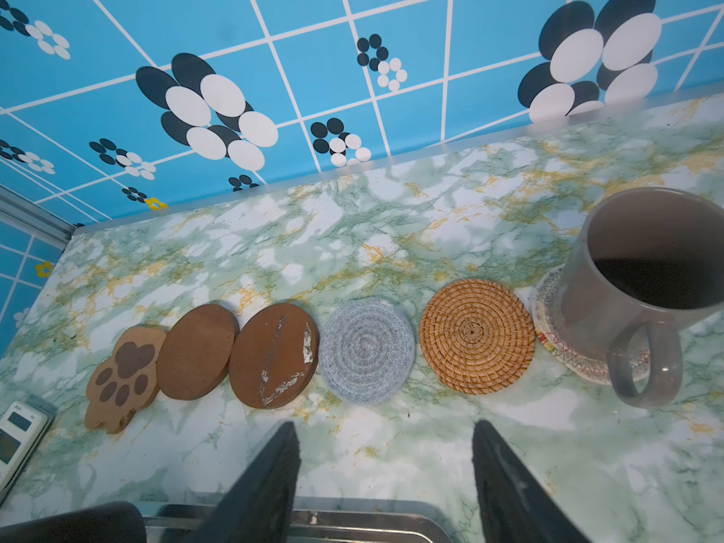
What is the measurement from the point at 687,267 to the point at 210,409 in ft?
1.477

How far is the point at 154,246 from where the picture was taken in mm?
532

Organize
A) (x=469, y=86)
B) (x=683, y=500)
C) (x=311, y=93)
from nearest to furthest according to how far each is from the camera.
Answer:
(x=683, y=500) → (x=469, y=86) → (x=311, y=93)

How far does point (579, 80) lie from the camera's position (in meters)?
0.356

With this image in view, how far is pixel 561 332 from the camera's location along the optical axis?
0.254m

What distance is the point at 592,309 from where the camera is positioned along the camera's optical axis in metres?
0.189

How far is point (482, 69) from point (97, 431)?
629 mm

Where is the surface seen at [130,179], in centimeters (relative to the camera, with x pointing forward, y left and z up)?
(55.9, 40.4, 15.3)

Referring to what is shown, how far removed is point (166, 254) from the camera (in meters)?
0.511

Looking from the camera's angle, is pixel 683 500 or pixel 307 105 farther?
pixel 307 105

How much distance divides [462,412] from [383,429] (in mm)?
74

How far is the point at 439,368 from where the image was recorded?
0.285 m

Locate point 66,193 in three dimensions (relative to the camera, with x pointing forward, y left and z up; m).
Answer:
(0.602, 0.546, 0.137)

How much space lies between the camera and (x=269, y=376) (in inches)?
13.24

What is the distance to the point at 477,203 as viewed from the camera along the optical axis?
35.6cm

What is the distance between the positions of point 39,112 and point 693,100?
33.61 inches

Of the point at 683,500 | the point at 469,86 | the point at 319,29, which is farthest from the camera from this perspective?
the point at 469,86

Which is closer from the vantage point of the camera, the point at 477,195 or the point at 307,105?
the point at 477,195

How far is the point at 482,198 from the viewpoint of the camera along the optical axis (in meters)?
0.356

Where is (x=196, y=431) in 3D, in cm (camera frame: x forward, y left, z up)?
(35.2, 18.0, -16.4)

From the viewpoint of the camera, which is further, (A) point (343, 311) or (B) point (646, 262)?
(A) point (343, 311)

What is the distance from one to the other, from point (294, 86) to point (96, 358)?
448 millimetres

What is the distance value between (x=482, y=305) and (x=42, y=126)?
0.663m
